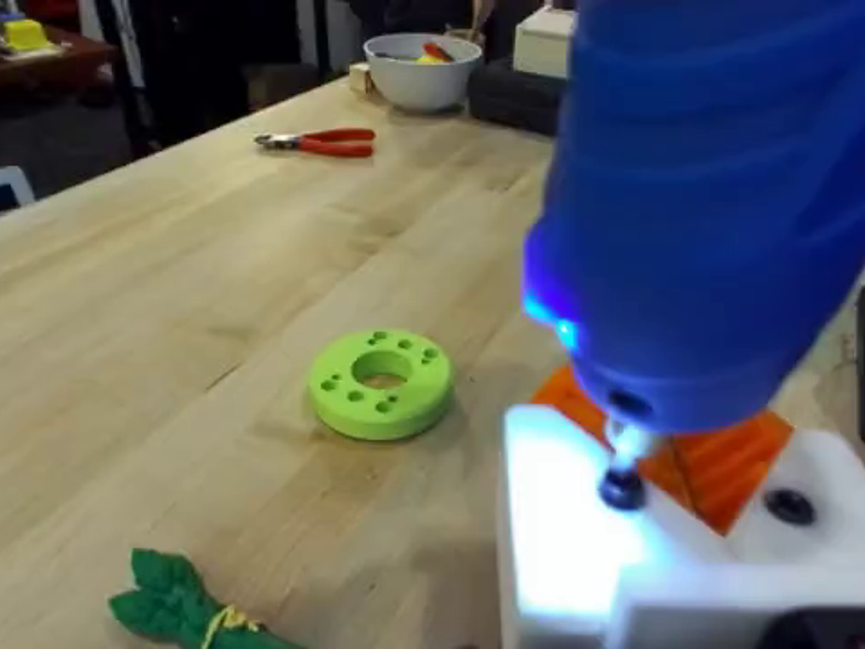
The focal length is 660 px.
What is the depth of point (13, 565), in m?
0.312
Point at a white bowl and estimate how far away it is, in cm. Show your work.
Pixel: (422, 69)
Edges: (370, 73), (469, 73)
Span in pixels = 469 − 370 = 99 px
Real span ≈ 12.5 cm
Distance from the camera = focal length × real span / span in pixels = 660 × 12.5 / 99 = 83.3 cm
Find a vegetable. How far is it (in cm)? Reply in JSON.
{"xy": [191, 604], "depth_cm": 28.3}
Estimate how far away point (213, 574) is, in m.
0.315
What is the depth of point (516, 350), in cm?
46.5
